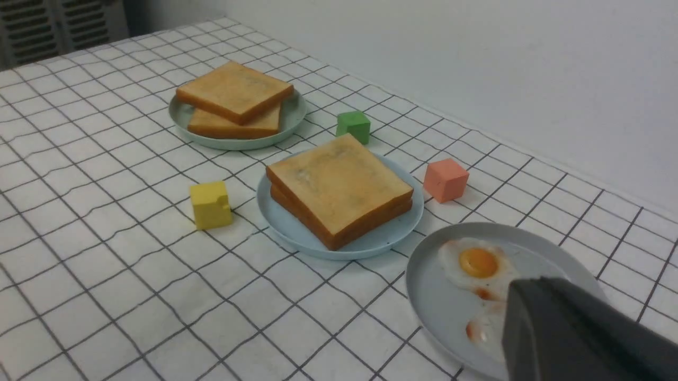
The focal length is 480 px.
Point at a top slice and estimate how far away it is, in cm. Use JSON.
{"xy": [234, 91], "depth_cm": 66.8}
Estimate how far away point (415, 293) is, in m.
0.45
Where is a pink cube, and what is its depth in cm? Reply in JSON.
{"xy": [446, 178], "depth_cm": 54.9}
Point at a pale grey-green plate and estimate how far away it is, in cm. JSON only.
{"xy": [293, 112], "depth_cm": 69.2}
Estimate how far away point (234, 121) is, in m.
0.63
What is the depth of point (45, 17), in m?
1.04
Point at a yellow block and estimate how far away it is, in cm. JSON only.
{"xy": [210, 205], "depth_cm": 48.8}
